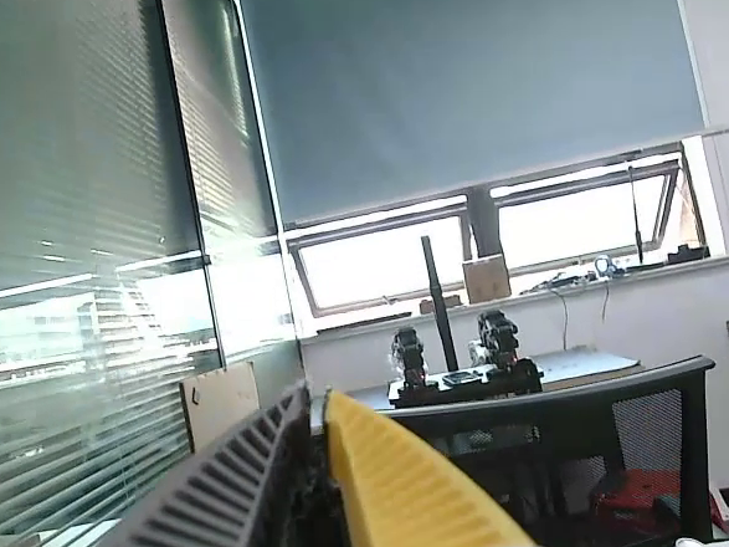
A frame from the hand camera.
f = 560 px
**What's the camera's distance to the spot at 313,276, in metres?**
Approximately 2.78 m.

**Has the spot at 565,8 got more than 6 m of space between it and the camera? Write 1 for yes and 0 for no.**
0

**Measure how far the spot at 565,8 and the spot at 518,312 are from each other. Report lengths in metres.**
Approximately 1.40 m.

